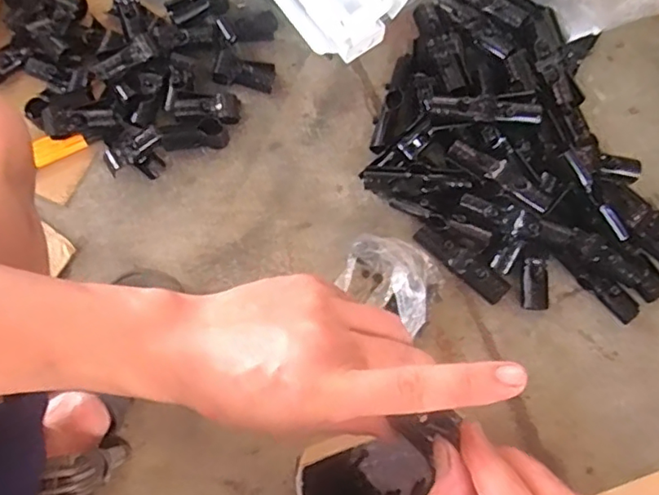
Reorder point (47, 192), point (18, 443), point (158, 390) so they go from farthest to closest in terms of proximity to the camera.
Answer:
point (47, 192) > point (18, 443) > point (158, 390)

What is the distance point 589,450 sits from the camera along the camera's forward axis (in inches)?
26.71

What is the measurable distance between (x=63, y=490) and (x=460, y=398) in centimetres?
36.5

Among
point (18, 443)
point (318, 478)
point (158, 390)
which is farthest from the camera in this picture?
point (318, 478)

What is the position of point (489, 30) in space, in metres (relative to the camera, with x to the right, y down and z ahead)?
(0.218, -0.295, 0.772)

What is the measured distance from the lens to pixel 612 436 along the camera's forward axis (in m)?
0.68

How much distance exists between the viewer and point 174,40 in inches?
29.09

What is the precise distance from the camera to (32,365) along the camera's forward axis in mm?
281

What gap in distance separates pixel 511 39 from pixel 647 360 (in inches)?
17.75

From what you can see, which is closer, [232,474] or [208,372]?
[208,372]

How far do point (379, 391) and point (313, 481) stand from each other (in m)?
0.42

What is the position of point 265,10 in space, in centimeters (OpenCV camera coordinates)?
(-8.7, -32.3, 77.1)

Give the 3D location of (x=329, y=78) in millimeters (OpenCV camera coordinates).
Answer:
(-1, -230, 770)

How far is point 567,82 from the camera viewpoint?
742mm

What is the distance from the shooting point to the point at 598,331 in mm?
708

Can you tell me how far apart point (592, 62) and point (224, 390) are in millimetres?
740

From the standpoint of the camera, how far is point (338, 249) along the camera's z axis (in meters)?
0.73

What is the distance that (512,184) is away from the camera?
66.5cm

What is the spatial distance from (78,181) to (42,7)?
0.24 m

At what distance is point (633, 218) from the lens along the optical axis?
700mm

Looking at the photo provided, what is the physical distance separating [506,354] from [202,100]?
48.9 centimetres

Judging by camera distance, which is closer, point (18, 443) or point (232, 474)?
point (18, 443)

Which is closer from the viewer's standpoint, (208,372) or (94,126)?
(208,372)
